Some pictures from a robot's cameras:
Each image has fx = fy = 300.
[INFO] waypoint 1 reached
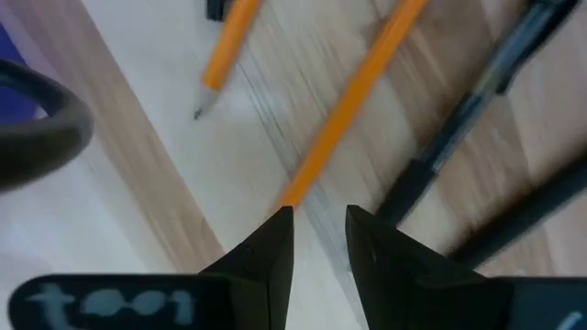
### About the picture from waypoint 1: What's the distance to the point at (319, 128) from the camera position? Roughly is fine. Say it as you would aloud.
Twelve centimetres

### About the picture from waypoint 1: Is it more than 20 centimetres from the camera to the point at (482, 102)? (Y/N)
N

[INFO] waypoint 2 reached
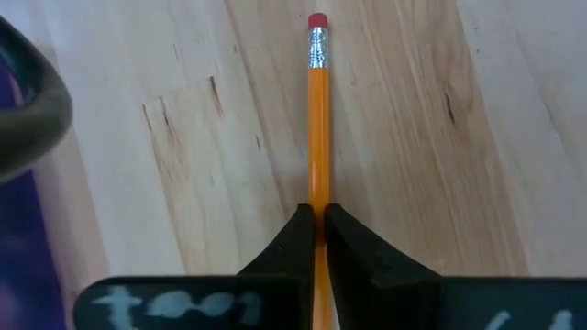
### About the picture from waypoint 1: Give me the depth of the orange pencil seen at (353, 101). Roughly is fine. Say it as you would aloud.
Eleven centimetres

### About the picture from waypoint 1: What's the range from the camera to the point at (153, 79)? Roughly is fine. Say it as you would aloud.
Twelve centimetres

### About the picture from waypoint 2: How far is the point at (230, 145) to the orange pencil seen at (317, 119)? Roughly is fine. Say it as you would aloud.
Four centimetres

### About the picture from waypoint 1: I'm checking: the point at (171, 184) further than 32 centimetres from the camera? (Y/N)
N

